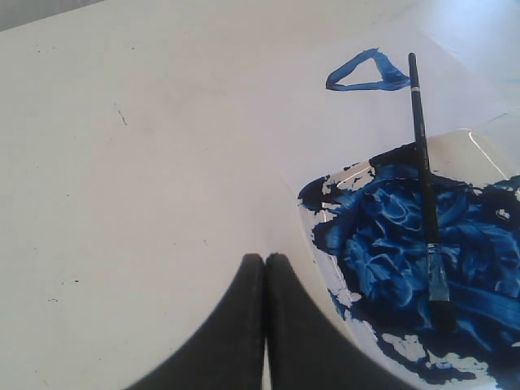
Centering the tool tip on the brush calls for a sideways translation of 6.0 inches to the right.
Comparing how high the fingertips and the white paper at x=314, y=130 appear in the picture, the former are lower.
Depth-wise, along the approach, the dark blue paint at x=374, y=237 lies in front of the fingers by 9.4 inches.
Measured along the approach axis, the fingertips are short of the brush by 6.9 inches.
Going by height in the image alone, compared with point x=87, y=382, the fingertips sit higher.
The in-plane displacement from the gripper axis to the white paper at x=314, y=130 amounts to 2.5 inches to the right and 1.7 inches down.
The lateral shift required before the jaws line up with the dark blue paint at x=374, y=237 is 4.3 inches to the right.
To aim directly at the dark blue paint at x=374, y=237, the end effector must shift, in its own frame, down.
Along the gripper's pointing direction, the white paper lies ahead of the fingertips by 14.3 inches.
